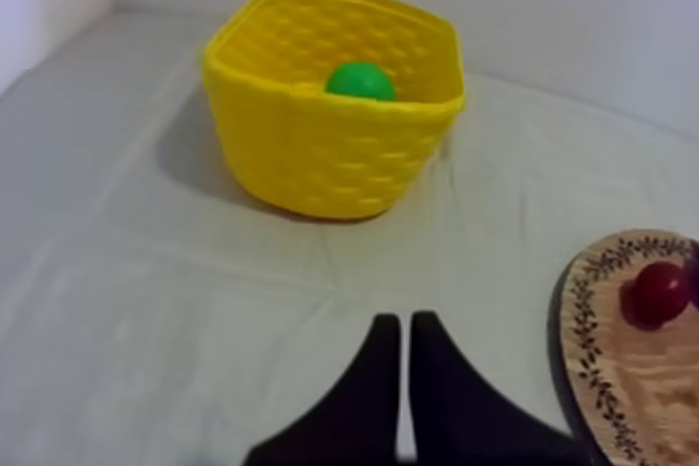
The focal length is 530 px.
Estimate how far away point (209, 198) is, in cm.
40.3
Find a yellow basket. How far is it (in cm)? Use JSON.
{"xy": [328, 152], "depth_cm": 34.8}
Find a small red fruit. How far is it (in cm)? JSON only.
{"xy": [659, 293], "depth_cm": 37.9}
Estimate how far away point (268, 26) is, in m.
0.458
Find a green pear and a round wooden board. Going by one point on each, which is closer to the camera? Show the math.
Green pear: pixel (361, 81), depth ≈ 45.0 cm
Round wooden board: pixel (675, 397), depth ≈ 34.4 cm
Depths: 34.4 < 45.0
Closer to the camera: round wooden board
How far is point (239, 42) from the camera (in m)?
0.394
